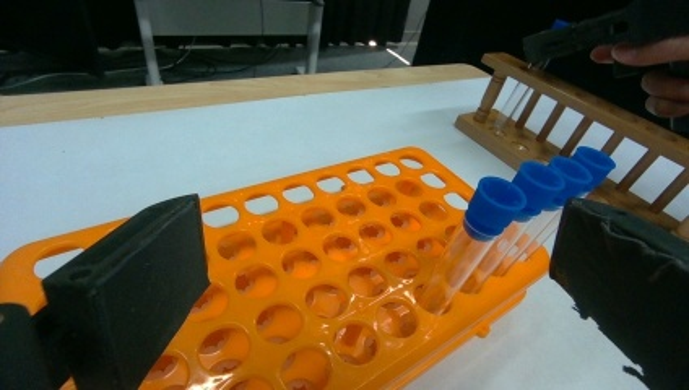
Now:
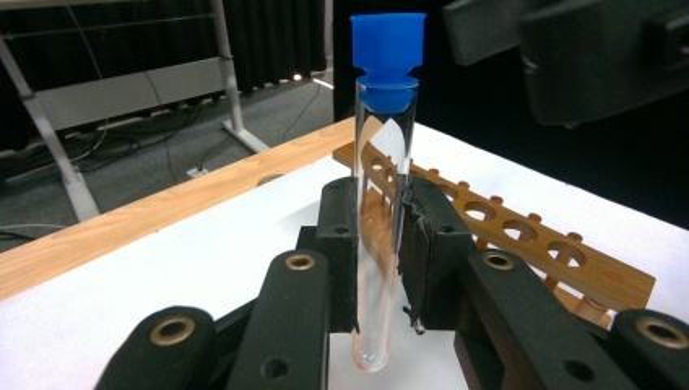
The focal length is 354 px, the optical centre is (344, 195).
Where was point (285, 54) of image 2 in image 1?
[366, 18]
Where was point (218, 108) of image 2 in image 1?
[292, 54]
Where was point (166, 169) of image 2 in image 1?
hidden
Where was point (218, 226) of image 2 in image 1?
[355, 104]
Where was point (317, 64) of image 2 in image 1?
[394, 35]
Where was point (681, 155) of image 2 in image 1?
out of view
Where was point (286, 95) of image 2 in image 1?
[359, 57]
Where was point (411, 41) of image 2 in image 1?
moved
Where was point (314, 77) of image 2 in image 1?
[388, 47]
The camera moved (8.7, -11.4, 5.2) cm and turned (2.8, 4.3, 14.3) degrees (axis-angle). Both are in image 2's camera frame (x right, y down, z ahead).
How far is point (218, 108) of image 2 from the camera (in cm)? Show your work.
Match in image 1: (292, 54)
Lens distortion: small
Corrected for the turn = (292, 54) rotated by (-2.8, -4.3, -14.3) degrees = (235, 92)
Shift in x = 235 − 218 = 17 px
Pixels from centre = 235 − 344 = -109 px
Depth = (focal length × move right − pixels from centre × move ahead) / shift = (354 × 8.7 − (-109) × 5.2) / 17 = (3079.8 − (-566.8)) / 17 = 3646.6 / 17 = 214.5 cm
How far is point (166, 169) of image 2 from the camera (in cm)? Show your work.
Match in image 1: hidden, so can't triangulate
Depth ≈ 158.2 cm
